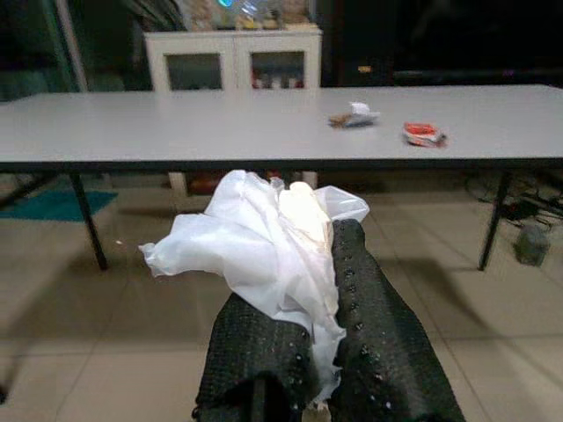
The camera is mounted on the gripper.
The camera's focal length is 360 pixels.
Depth to the spot at pixel (338, 367), please. (in cm) Reply in plain English. Answer: About 6.1 cm from the camera.
The spot at pixel (85, 109) vs the spot at pixel (287, 294), which is nearer the lens? Reply in plain English. Answer: Looks like the spot at pixel (287, 294).
the depth at the spot at pixel (241, 81), in cm? Reply in plain English. Answer: About 149.1 cm.
Work out how far the spot at pixel (423, 160) is from the camera's viewpoint. (in cm) Reply in plain English. Answer: The camera is 57.6 cm from the spot at pixel (423, 160).
how far away is the spot at pixel (544, 255) from the camera in this shot
(in cm) Reply in plain English. Answer: It's 140.8 cm away.
How far into the scene is the spot at pixel (512, 367), counting from the camera, in cm? Reply in plain English. Answer: It's about 98.3 cm away.
